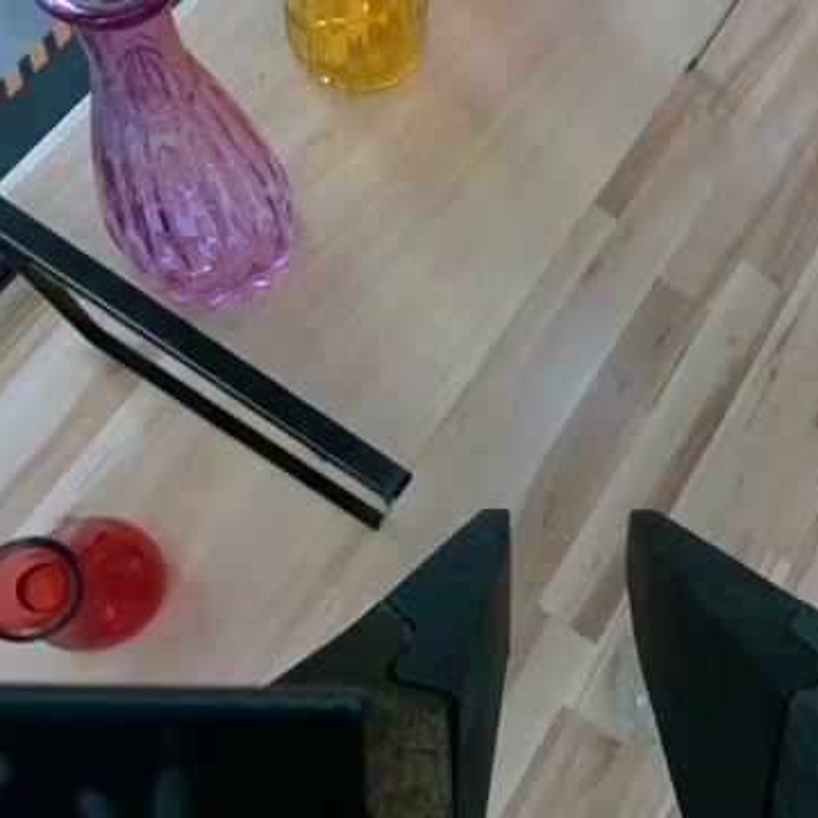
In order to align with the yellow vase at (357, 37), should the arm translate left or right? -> left
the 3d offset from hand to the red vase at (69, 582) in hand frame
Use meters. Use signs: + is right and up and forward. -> -0.200, -0.119, 0.172
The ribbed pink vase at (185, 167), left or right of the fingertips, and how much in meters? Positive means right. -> -0.115
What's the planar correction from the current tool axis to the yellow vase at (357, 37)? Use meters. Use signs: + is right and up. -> -0.074, 0.099
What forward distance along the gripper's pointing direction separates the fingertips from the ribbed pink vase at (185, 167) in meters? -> 0.151
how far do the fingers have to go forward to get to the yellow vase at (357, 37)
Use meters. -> 0.241
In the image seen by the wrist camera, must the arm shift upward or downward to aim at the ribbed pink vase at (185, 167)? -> up
